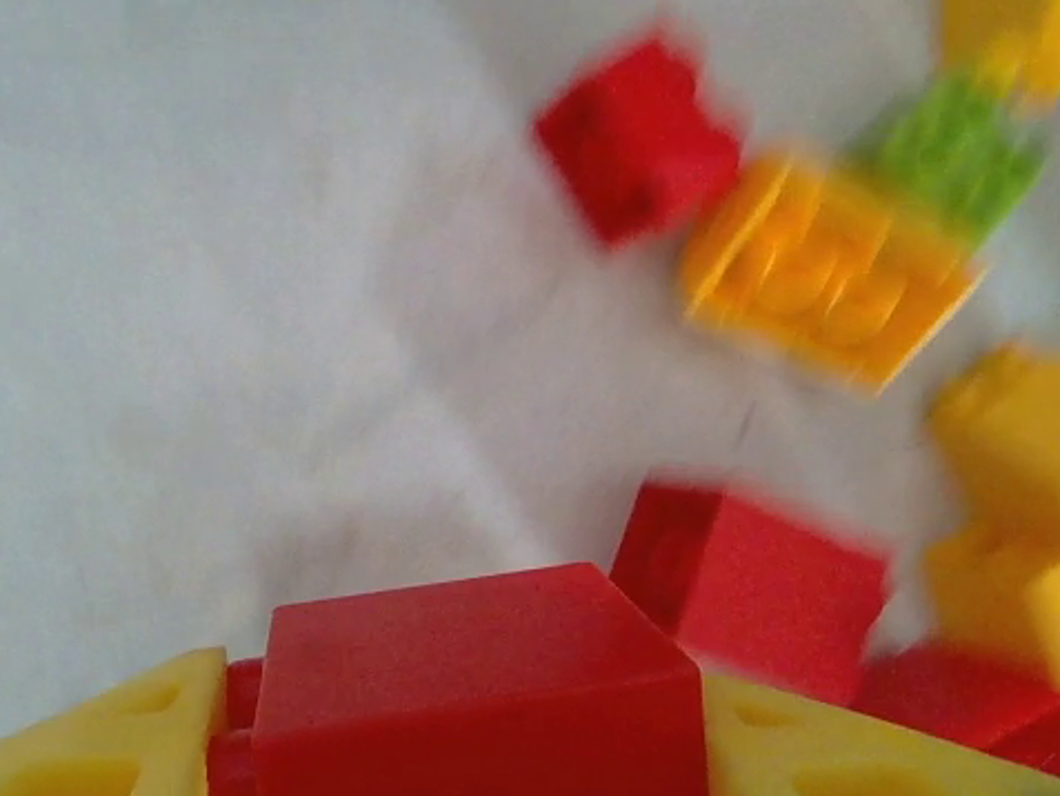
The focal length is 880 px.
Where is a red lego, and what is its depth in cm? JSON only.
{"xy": [752, 588], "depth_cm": 15.4}
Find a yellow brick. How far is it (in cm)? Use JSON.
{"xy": [1058, 448], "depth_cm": 18.0}
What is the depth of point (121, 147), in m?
0.160
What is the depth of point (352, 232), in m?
0.170
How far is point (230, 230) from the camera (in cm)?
16.4
